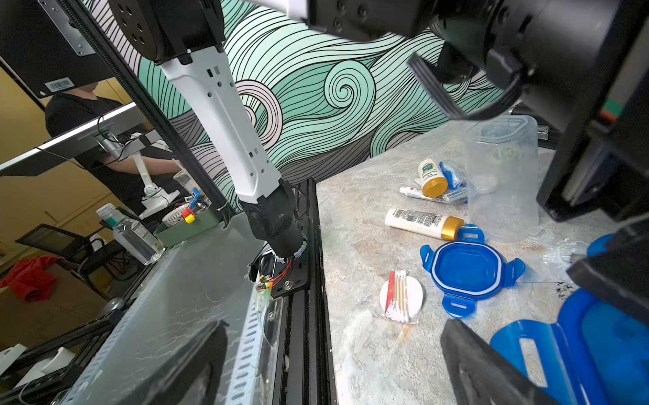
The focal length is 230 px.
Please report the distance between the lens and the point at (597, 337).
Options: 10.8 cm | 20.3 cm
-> 20.3 cm
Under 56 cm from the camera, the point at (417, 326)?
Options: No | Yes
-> Yes
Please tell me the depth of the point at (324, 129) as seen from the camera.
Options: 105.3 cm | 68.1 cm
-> 68.1 cm
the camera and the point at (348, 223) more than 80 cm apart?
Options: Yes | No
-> No
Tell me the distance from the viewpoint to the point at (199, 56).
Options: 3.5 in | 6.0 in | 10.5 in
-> 10.5 in
